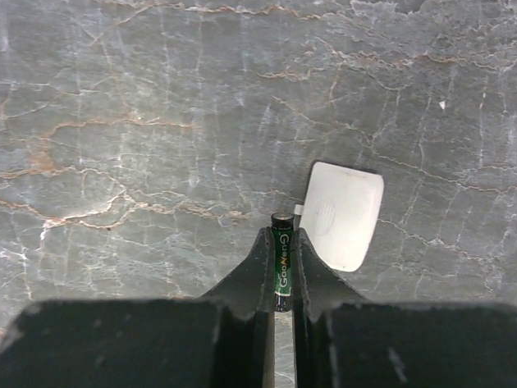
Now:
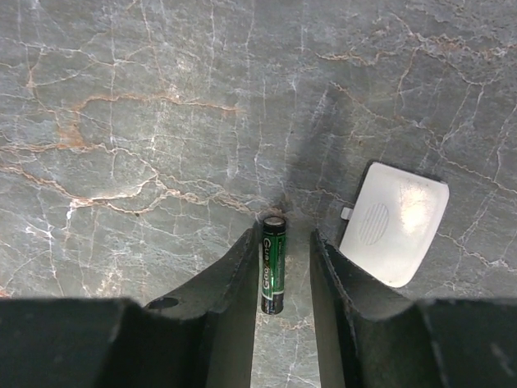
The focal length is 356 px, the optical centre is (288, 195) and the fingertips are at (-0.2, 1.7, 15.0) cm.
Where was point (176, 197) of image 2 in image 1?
[144, 209]
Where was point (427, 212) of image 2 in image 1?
[368, 201]
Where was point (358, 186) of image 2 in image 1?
[305, 184]
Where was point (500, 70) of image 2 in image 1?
[411, 76]
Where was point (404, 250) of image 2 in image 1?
[352, 238]
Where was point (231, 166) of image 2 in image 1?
[193, 177]
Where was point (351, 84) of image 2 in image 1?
[290, 97]
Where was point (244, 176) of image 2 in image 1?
[205, 184]
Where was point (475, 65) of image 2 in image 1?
[390, 74]
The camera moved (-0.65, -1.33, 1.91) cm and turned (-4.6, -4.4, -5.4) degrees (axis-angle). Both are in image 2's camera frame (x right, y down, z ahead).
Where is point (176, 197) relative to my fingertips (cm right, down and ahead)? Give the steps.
In image 1: (144, 209)
Lens distortion: small
Corrected for the turn = (144, 209) rotated by (4.6, 4.4, 5.4) degrees = (175, 168)
Disparity in y = 168 - 197 = -29 px
Pixels from centre = 168 - 195 = -27 px
Depth = (focal length · move down - pixels from centre · move ahead) / disparity = (356 · (-1.33) - (-27) · 1.91) / (-29) = (-473.48 - (-51.57)) / (-29) = -421.91 / (-29) = 14.5 cm
Right of the camera = (x - centre x) · depth / focal length = (176 - 288) · 14.5 / 356 = -4.6 cm
Down from the camera = (y - centre y) · depth / focal length = (197 - 195) · 14.5 / 356 = 0.1 cm
From the fingertips = (right, down, depth) - fingertips = (-4.6, 0.1, 14.5) - (-0.2, 1.7, 15.0) = (-4.4, -1.6, -0.5) cm
Between the fingers? maybe
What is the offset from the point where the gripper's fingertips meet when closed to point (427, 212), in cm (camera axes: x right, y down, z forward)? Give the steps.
In image 1: (368, 201)
Lens distortion: small
Corrected for the turn = (368, 201) rotated by (4.6, 4.4, 5.4) degrees = (398, 181)
Disparity in y = 181 - 212 = -31 px
Pixels from centre = 181 - 195 = -14 px
Depth = (focal length · move down - pixels from centre · move ahead) / disparity = (356 · (-1.33) - (-14) · 1.91) / (-31) = (-473.48 - (-26.74)) / (-31) = -446.74 / (-31) = 14.4 cm
Right of the camera = (x - centre x) · depth / focal length = (427 - 288) · 14.4 / 356 = 5.6 cm
Down from the camera = (y - centre y) · depth / focal length = (212 - 195) · 14.4 / 356 = 0.7 cm
From the fingertips = (right, down, depth) - fingertips = (5.6, 0.7, 14.4) - (-0.2, 1.7, 15.0) = (5.8, -1.0, -0.6) cm
Between the fingers? no
